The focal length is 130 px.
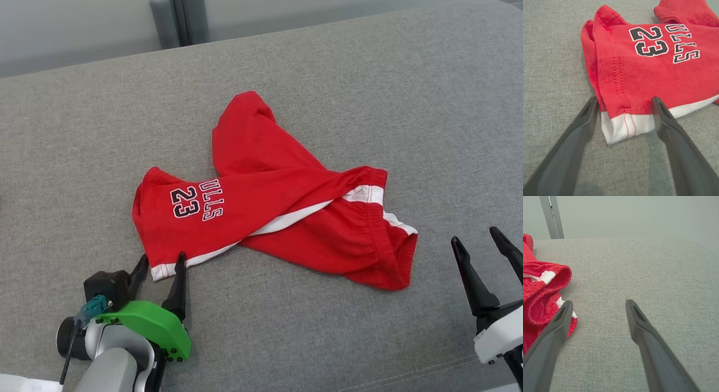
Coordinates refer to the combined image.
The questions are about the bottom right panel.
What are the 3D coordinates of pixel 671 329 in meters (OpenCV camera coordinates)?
(0.065, 0.047, 0.190)

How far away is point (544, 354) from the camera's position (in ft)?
0.191

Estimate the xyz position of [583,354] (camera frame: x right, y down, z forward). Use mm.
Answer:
(-44, 71, 154)

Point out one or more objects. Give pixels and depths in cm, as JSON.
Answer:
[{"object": "gathered elastic waistband", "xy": [537, 288], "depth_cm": 14.5}]

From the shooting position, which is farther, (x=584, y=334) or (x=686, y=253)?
(x=686, y=253)

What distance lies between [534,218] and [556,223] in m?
0.110

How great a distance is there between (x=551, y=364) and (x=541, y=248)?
347mm

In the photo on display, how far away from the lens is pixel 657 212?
0.666m

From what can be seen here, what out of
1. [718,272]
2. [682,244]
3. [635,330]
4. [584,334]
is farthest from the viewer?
[682,244]

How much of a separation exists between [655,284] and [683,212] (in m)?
0.613

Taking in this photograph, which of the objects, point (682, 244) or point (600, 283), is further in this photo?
point (682, 244)

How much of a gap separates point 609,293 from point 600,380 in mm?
124

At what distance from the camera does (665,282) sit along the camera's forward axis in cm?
25.8

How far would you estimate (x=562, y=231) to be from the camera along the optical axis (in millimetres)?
657

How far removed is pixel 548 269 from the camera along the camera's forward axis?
0.176 meters

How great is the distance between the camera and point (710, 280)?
276 mm

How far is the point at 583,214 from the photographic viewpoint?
2.024ft

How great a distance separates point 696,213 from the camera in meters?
0.694
